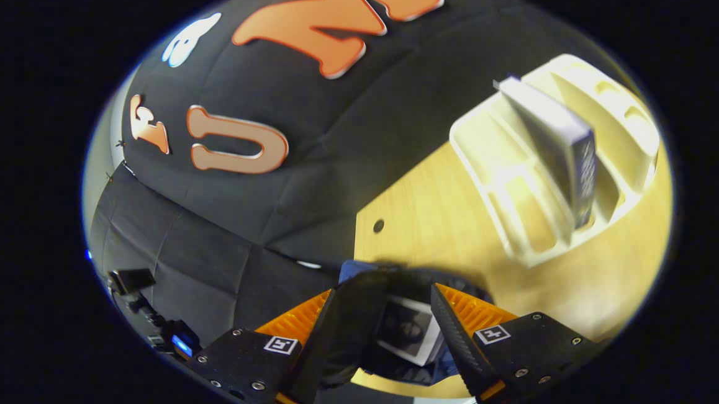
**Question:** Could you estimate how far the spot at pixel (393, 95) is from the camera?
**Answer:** Roughly 37.0 centimetres

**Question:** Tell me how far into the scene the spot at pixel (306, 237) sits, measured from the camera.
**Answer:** Roughly 74.5 centimetres

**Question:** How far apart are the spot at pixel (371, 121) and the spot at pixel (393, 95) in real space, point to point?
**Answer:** Roughly 9.4 centimetres

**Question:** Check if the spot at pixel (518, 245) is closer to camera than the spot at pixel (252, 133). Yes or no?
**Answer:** Yes

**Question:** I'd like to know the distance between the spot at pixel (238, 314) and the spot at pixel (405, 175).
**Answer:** Roughly 91.2 centimetres

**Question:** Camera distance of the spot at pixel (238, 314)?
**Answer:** Roughly 57.6 centimetres

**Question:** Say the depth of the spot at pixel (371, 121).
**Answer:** Roughly 43.9 centimetres

